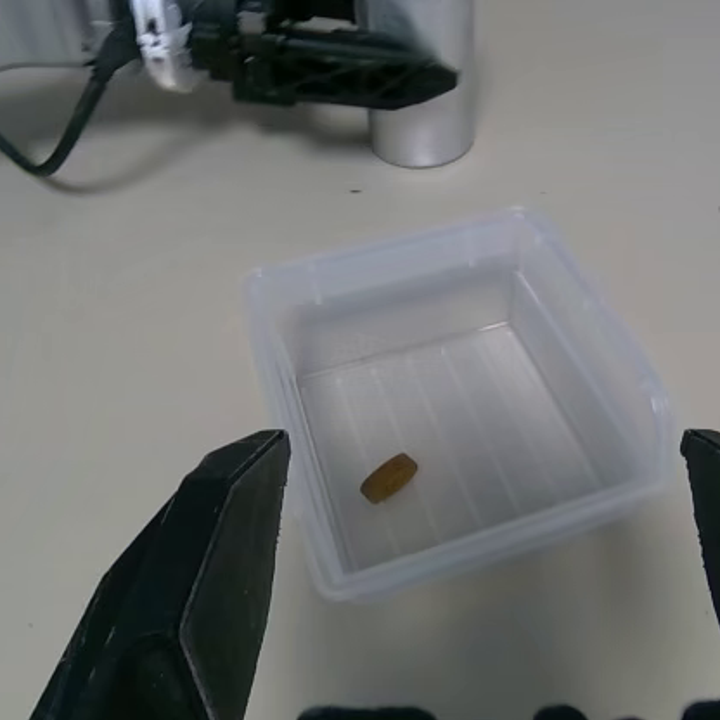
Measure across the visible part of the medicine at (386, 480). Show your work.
True size ≈ 2.0 cm
Opposite edges: (366, 497), (413, 459)
Size in pixels = sqrt((413 - 366)^2 + (497 - 459)^2) = 60 px
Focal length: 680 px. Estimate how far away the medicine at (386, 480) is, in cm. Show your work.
Distance from the camera = focal length * true size / size in pixels = 680 * 2.0 / 60 = 22.7 cm
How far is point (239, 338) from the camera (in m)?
0.259
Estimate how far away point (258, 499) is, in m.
0.110
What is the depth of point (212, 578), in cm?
9.0
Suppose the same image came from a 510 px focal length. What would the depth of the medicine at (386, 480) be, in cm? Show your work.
Distance from the camera = focal length * true size / size in pixels = 510 * 2.0 / 60 = 17.0 cm
